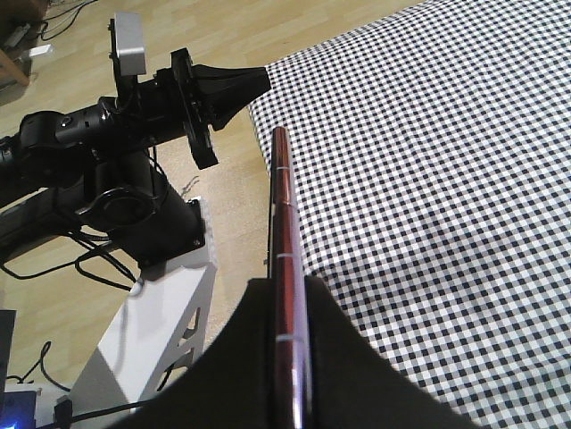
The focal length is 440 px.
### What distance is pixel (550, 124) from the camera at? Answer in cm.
roughly 84.8 cm

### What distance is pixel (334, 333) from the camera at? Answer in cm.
roughly 8.8 cm

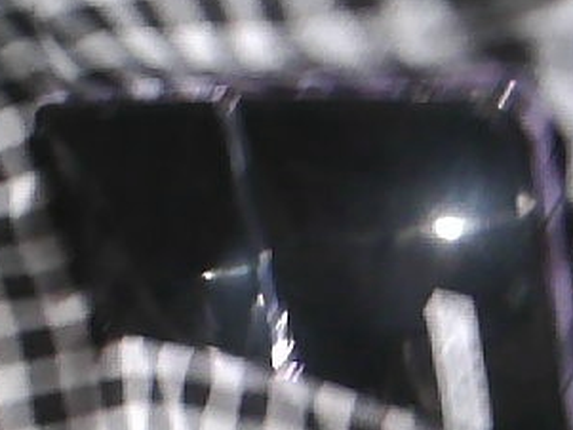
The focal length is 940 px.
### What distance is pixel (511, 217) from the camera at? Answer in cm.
roughly 17.1 cm

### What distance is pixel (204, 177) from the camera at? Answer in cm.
roughly 23.1 cm

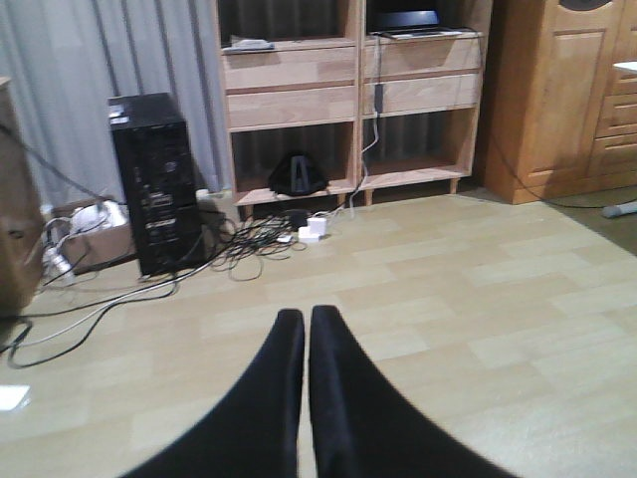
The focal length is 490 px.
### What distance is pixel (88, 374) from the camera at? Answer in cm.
roughly 141.3 cm

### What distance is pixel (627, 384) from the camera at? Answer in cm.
roughly 130.9 cm

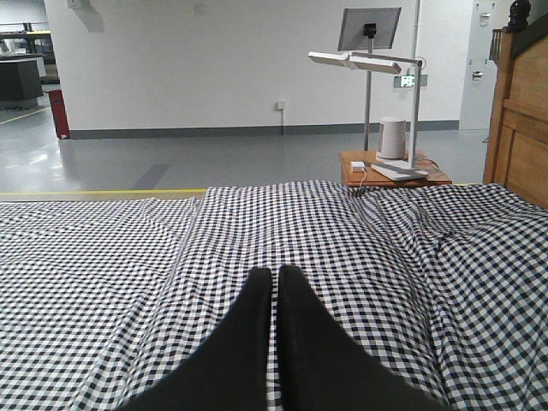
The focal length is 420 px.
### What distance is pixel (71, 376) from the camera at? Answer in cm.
roughly 74.2 cm

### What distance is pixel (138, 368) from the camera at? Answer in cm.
roughly 66.5 cm

